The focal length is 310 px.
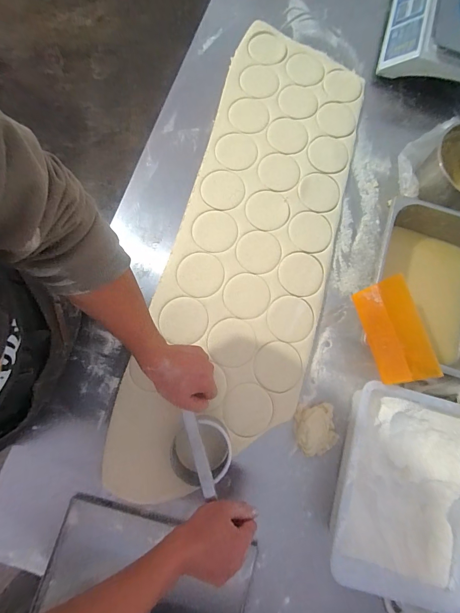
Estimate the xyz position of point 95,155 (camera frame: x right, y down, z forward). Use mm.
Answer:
(-711, -812, 1634)

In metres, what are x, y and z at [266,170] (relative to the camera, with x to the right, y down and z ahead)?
(0.085, -0.317, 0.688)

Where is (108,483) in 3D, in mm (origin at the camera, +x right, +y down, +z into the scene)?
(-222, 324, 619)

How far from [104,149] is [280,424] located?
5.517ft

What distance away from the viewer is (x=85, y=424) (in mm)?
636

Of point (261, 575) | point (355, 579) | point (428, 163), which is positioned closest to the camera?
point (355, 579)

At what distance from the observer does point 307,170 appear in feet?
2.27

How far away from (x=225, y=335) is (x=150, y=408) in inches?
7.93

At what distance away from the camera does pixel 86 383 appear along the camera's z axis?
0.64 m

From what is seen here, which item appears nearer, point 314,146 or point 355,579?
point 355,579

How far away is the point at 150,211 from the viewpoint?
69.7cm

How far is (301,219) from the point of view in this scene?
67.8cm

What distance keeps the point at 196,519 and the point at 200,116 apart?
808mm

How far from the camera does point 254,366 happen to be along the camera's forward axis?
63.4 centimetres

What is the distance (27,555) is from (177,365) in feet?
1.43

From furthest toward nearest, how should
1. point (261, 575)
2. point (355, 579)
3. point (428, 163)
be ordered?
point (428, 163) → point (261, 575) → point (355, 579)

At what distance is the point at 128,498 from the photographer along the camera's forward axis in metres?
0.61

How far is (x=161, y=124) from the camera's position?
2.385 feet

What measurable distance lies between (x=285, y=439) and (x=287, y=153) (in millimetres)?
629

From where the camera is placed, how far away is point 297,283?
2.144 ft

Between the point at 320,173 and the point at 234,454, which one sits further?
the point at 320,173

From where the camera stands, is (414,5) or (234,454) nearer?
(234,454)

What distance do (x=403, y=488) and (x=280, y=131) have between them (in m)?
0.78
